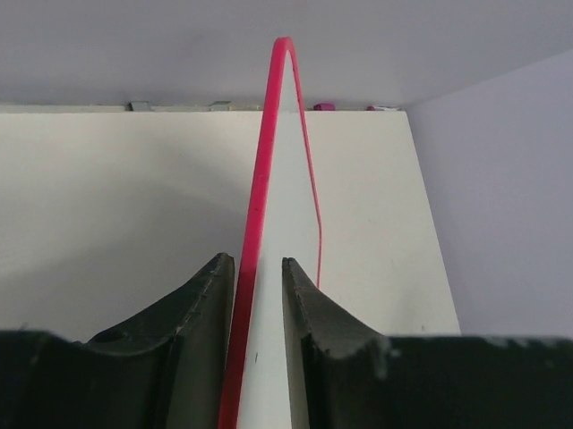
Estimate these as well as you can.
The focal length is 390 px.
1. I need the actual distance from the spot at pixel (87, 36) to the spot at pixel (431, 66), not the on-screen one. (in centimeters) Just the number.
42.9
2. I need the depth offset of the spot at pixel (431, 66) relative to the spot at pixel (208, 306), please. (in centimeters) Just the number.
40.7
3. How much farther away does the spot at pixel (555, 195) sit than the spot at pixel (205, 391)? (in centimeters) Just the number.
62.5
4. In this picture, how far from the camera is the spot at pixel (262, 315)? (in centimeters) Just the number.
13.8
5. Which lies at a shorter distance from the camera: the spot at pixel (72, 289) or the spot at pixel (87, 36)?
spot at pixel (87, 36)
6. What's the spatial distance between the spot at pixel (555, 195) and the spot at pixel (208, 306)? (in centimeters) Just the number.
79.8
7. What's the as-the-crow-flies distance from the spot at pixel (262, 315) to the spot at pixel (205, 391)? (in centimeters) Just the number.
5.2
